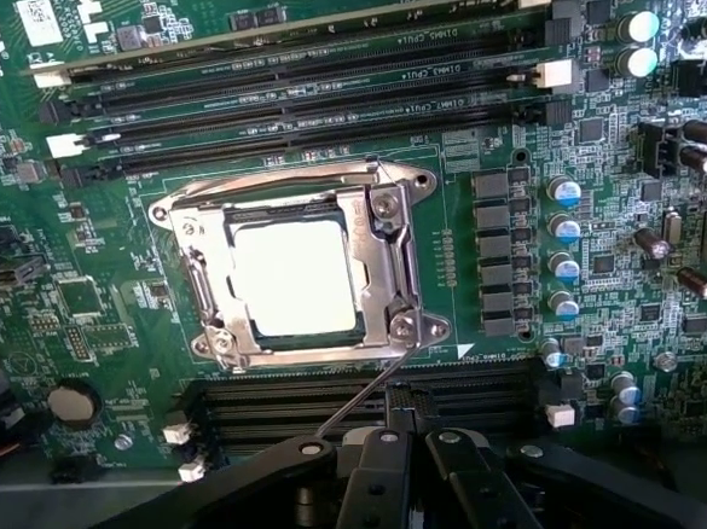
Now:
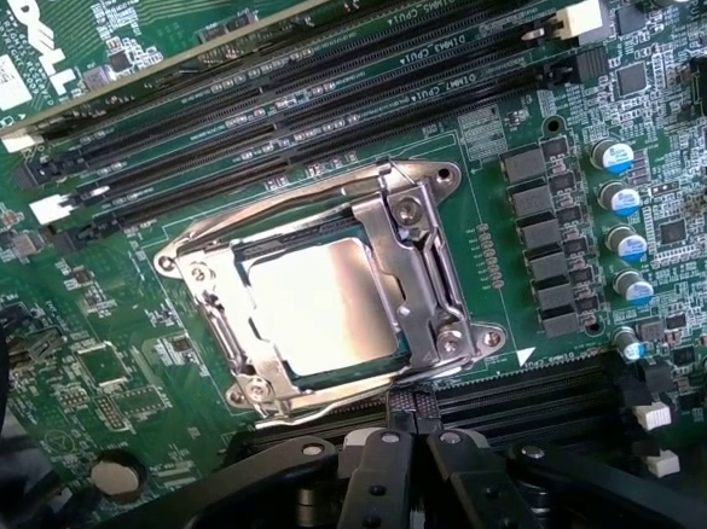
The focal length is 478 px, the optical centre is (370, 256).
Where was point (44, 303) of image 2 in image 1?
[35, 230]
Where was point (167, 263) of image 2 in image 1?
[160, 214]
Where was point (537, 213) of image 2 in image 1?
[494, 227]
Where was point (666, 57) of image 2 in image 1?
[621, 117]
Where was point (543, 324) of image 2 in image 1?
[483, 324]
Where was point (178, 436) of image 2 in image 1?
[138, 375]
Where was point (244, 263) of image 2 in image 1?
[232, 226]
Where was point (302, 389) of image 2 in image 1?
[263, 348]
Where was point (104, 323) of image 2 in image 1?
[89, 258]
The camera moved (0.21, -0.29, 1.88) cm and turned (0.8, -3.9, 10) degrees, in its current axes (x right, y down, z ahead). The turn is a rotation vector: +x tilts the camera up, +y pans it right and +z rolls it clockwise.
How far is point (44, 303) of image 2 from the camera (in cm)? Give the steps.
Same point in image 1: (35, 230)
Lens distortion: small
Corrected for the turn = (35, 230) rotated by (-0.8, 3.9, -10) degrees = (82, 291)
Shift in x = 82 - 44 = 38 px
Pixels from centre = 82 - 370 = -288 px
Depth = (focal length · move right - pixels from centre · move ahead) / shift = (478 · 0.21 - (-288) · 1.88) / 38 = (100.38 - (-541.44)) / 38 = 641.82 / 38 = 16.9 cm
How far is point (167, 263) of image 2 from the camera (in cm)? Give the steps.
Same point in image 1: (160, 214)
Lens distortion: small
Corrected for the turn = (160, 214) rotated by (-0.8, 3.9, -10) degrees = (194, 255)
Shift in x = 194 - 167 = 27 px
Pixels from centre = 194 - 370 = -176 px
Depth = (focal length · move right - pixels from centre · move ahead) / shift = (478 · 0.21 - (-176) · 1.88) / 27 = (100.38 - (-330.88)) / 27 = 431.26 / 27 = 16.0 cm
